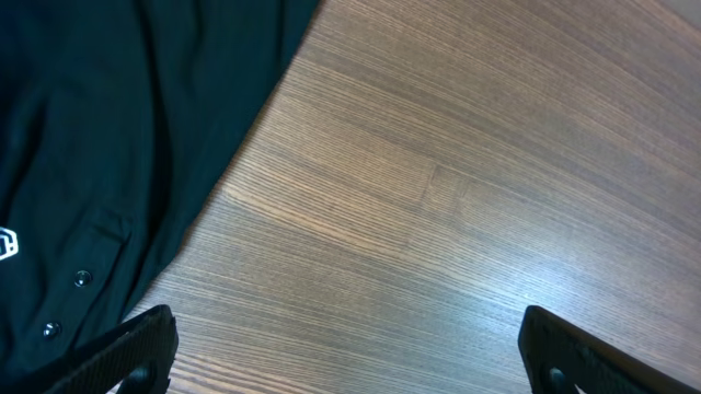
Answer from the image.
Looking through the wrist camera, do I go up or down to face the dark garment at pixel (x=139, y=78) head-on? Tell me briefly.
Answer:
Up in the wrist-cam view.
how far forward along the gripper's pointing direction is the dark garment relative to the finger tips
(Unit: cm) Tell me briefly.
Answer:
19.6cm more.
How far left/right must the TCP travel to sit in line with the dark garment (cm)? Tell me briefly.
Answer:
Looks like 15.3cm left.
